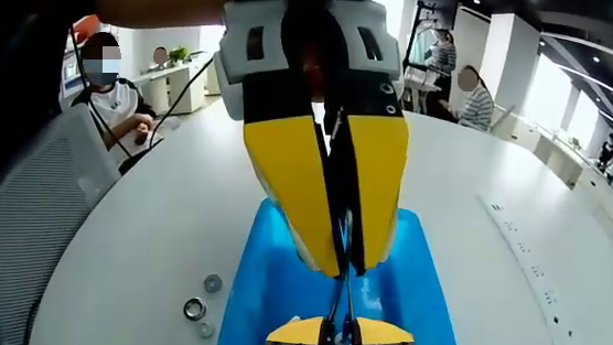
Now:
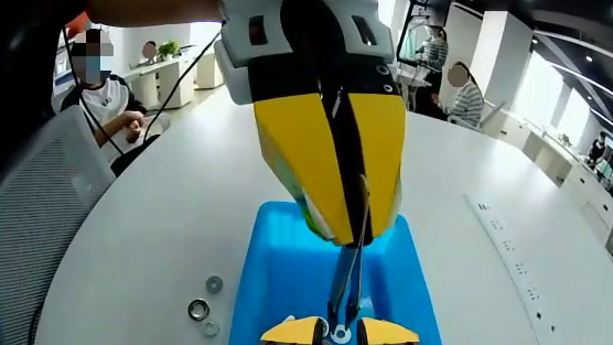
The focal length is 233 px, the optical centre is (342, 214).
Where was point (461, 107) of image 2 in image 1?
[471, 111]
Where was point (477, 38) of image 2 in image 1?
[486, 41]
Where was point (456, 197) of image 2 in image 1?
[470, 198]
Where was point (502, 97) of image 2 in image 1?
[511, 101]
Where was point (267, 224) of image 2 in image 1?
[268, 221]
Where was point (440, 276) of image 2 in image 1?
[454, 278]
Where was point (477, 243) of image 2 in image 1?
[492, 244]
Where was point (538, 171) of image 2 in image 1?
[550, 174]
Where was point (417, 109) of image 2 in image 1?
[428, 113]
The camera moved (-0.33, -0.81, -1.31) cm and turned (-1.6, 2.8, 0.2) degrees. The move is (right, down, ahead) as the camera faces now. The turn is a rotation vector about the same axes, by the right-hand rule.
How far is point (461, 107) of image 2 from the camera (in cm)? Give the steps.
In image 1: (471, 111)
Lens distortion: too large to triangulate
Depth ≈ 165.3 cm
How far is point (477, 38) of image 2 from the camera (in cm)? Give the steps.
In image 1: (486, 41)
Lens distortion: too large to triangulate
Depth ≈ 271.6 cm
